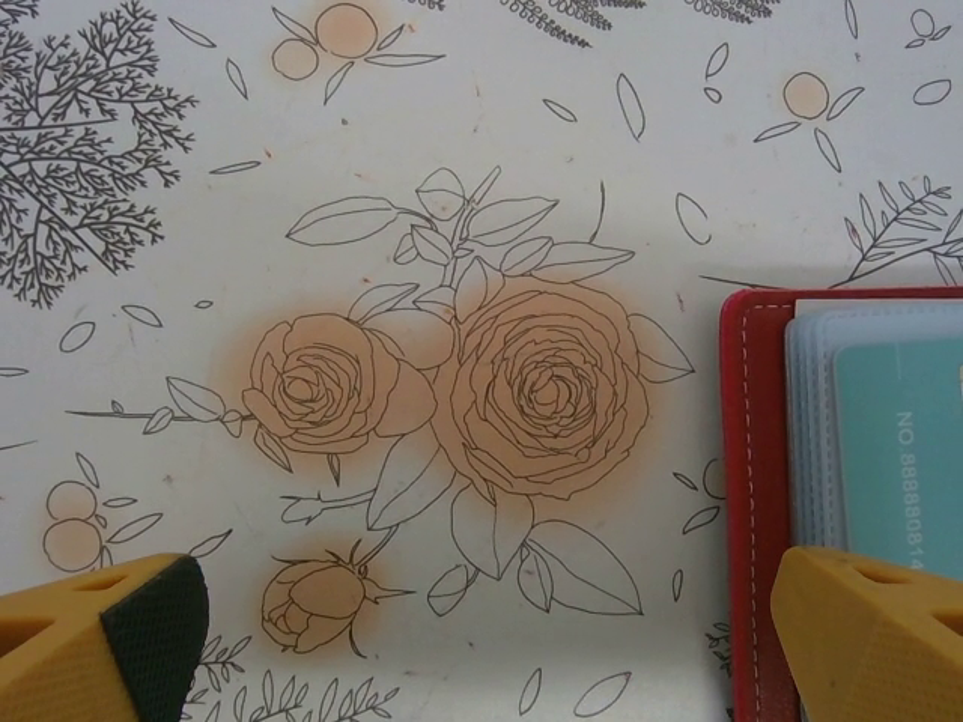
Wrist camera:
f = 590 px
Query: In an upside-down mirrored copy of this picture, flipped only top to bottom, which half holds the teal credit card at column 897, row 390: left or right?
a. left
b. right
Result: b
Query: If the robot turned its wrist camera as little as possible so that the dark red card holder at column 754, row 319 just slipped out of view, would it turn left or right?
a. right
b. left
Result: b
